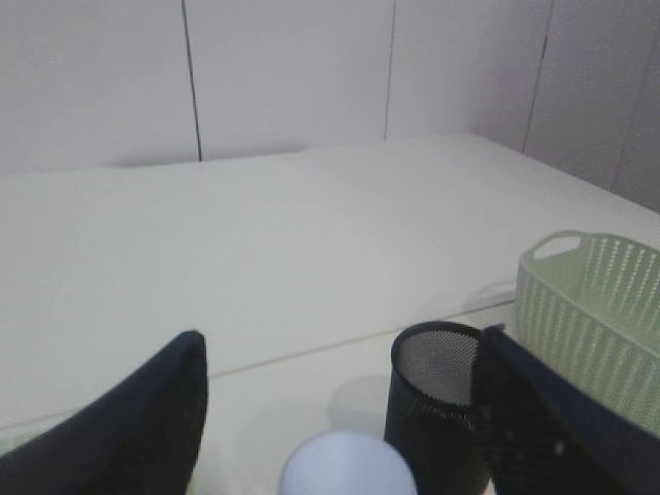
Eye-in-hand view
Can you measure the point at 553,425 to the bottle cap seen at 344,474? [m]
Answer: around 0.076 meters
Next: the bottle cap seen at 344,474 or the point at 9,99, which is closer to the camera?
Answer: the bottle cap seen at 344,474
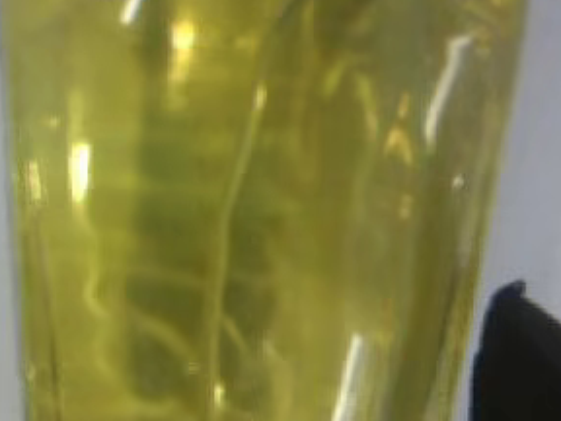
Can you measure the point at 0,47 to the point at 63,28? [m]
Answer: around 0.014 meters
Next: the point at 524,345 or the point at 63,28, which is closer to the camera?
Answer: the point at 524,345
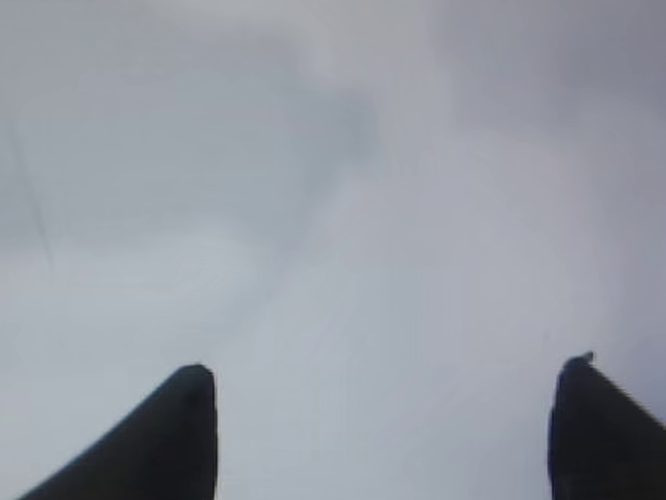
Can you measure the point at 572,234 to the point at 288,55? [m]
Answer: around 0.104 meters
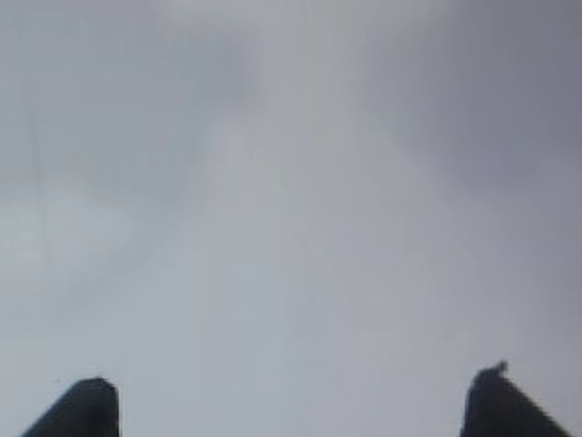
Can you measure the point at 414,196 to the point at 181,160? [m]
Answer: around 0.064 meters
